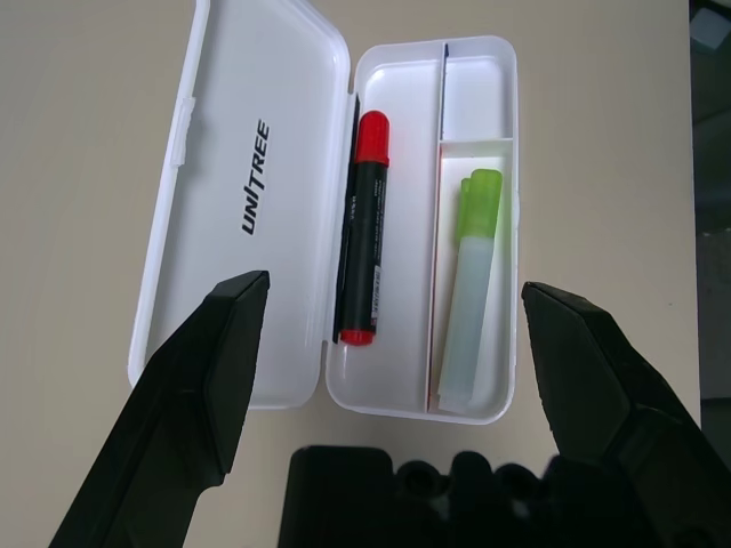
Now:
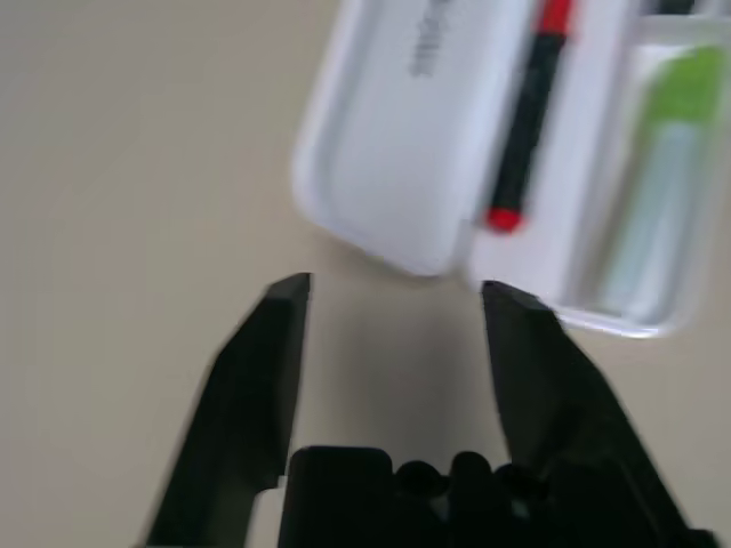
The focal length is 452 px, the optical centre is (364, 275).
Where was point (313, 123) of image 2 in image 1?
[141, 323]
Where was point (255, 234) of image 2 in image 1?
hidden
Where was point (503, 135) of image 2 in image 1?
[343, 258]
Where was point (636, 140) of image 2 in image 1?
[455, 246]
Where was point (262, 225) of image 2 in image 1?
hidden
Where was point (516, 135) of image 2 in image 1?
[354, 258]
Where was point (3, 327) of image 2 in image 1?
out of view
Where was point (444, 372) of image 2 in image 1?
hidden
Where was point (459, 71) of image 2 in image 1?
[291, 215]
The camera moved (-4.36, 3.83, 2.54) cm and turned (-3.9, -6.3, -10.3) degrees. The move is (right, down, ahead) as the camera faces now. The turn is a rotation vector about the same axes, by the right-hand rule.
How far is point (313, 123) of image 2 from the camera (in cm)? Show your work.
Match in image 1: (141, 323)
Lens distortion: small
Without the rotation = (141, 323) rotated by (3.9, 6.3, 10.3) degrees = (198, 256)
Shift in y = 256 - 123 = 133 px
Pixels from centre = 256 - 275 = -19 px
Depth = (focal length * move down - pixels from centre * move ahead) / shift = (452 * 3.83 - (-19) * 2.54) / 133 = (1731.16 - (-48.26)) / 133 = 1779.42 / 133 = 13.4 cm
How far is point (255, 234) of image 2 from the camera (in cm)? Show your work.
Match in image 1: hidden, so can't triangulate
Estimated depth ≈ 23.3 cm
